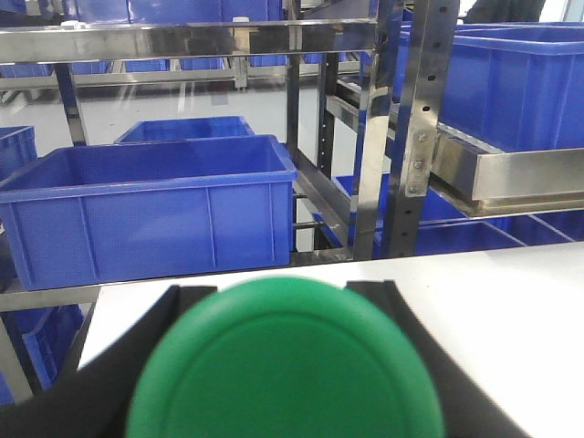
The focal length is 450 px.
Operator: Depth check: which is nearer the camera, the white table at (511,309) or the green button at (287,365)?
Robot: The green button
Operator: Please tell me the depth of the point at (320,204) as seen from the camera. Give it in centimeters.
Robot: 110.1 centimetres
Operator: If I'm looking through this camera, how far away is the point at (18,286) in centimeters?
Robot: 75.3 centimetres
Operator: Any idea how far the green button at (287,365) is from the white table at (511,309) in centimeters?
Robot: 63.6 centimetres
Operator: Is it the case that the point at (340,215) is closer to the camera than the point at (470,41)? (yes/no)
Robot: No
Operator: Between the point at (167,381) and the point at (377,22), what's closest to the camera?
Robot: The point at (167,381)
